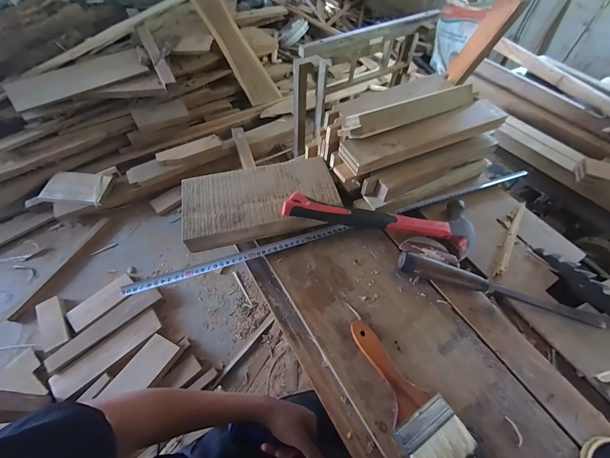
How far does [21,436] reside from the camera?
219mm

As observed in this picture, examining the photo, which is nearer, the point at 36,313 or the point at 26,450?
the point at 26,450

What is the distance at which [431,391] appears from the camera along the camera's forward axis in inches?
13.87

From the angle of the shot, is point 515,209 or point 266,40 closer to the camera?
point 515,209

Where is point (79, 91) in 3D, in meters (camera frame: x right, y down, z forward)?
(-1.279, -0.783, 1.587)

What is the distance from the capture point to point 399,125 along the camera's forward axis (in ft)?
1.597

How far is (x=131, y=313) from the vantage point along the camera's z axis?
1.247m

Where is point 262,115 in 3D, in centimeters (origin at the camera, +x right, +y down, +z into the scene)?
(-30.0, -79.3, 196.0)

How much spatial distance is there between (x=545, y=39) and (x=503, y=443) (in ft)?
8.072

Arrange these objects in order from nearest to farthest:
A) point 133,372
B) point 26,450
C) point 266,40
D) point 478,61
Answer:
point 26,450 → point 478,61 → point 133,372 → point 266,40

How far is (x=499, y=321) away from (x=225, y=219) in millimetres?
447

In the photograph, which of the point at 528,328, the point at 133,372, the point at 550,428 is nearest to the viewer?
the point at 550,428

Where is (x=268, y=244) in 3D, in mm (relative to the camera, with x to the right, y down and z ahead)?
(-63, 27, 476)

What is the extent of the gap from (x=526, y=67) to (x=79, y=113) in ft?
7.203

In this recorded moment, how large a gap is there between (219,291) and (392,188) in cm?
111.9

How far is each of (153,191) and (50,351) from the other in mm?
871

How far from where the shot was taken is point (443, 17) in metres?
2.107

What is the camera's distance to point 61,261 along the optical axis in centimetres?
144.4

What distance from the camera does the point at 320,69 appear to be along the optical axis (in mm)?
1236

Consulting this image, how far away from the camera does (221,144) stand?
1.683 meters

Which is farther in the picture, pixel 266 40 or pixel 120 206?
pixel 266 40

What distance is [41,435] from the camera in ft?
0.772

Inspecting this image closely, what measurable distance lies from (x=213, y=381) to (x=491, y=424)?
40.92 inches
